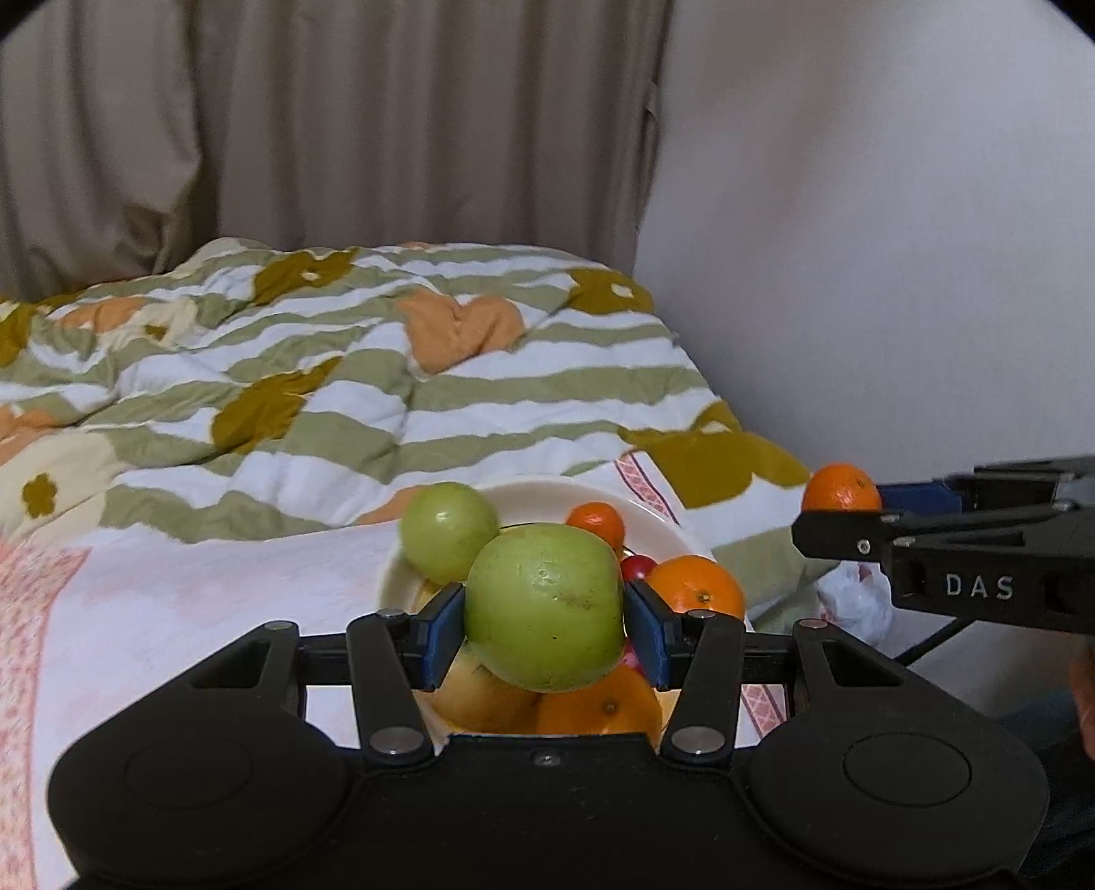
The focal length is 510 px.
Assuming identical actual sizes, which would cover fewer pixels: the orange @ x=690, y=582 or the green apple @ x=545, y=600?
the orange
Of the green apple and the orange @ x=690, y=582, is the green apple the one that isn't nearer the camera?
no
